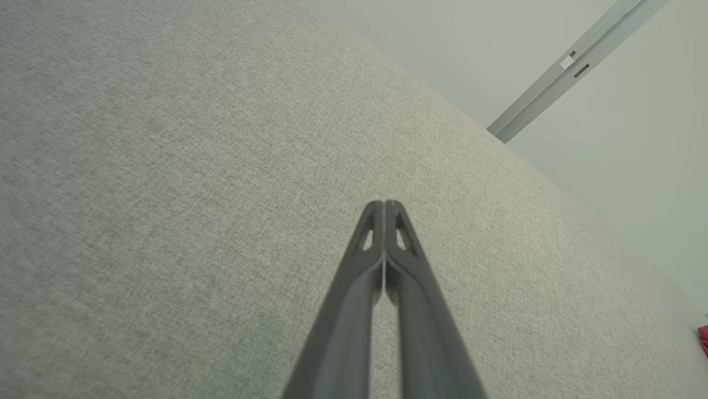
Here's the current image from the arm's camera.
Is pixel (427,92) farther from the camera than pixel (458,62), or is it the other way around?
pixel (458,62)
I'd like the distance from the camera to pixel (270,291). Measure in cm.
15.7 centimeters
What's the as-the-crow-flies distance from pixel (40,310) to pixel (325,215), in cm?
12.9 centimeters
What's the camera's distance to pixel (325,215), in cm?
19.4 centimeters
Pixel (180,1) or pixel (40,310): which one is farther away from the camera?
pixel (180,1)
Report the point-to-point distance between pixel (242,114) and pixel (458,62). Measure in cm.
62.6 centimeters
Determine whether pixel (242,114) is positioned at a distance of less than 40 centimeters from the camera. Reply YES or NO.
YES
